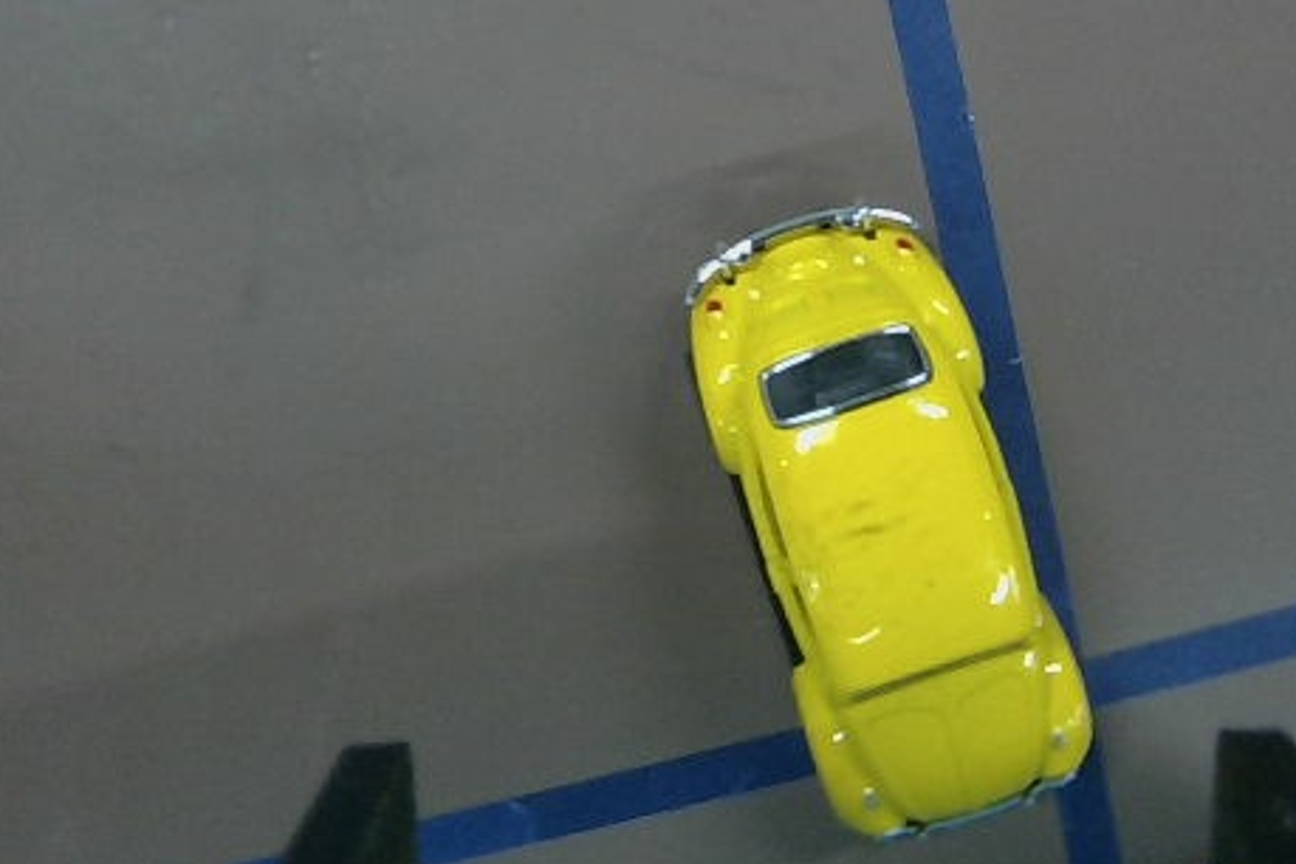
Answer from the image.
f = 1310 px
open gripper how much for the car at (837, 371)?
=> Roughly 0.042 m.
